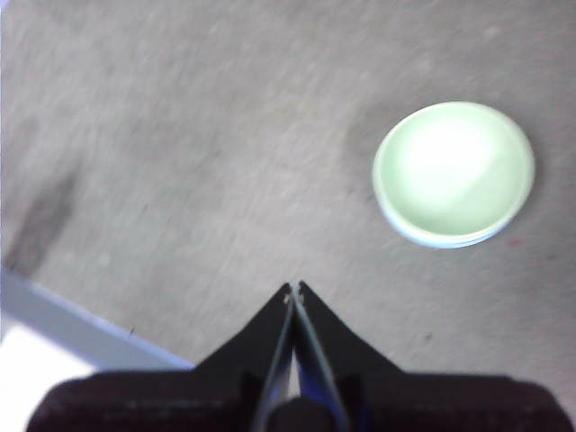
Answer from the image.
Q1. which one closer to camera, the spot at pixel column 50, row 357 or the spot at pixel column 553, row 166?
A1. The spot at pixel column 553, row 166

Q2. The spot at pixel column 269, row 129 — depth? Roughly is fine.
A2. 21 inches

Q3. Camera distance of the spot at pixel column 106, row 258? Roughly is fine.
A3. 21 inches

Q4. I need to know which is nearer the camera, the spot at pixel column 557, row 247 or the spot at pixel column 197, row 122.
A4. The spot at pixel column 557, row 247

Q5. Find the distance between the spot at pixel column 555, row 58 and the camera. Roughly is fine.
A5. 19 inches

